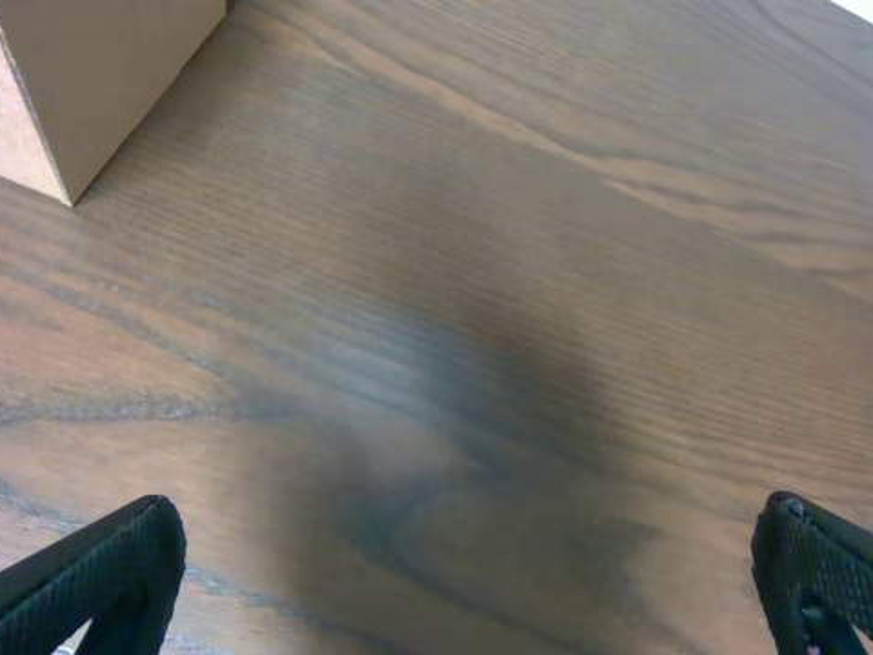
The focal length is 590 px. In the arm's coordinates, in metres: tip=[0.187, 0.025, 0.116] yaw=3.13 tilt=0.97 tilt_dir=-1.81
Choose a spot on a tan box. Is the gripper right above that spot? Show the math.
Tan box: pixel (28, 79)
Going straight down, the gripper lands at: (342, 597)
Gap right in the picture ~ -0.121 m
Gap up in the picture ~ 0.136 m
Picture right, in the arm's axes = (cos(yaw), sin(yaw)) = (cos(3.13), sin(3.13)) = (-1.000, 0.012)
Picture up, in the arm's axes = (-sin(yaw), cos(yaw)) = (-0.012, -1.000)
Move = gap right * picture right + gap up * picture up = -0.121 * (-1.000, 0.012) + 0.136 * (-0.012, -1.000) = (0.119, -0.137) m
New position = tip + move = (0.187, 0.025) + (0.119, -0.137) = (0.306, -0.112) m
Length of the move = sqrt(0.119**2 + (-0.137)**2) = 0.181 m
Lined up (within 0.02 m)? 0.181 >= 0.02, so no
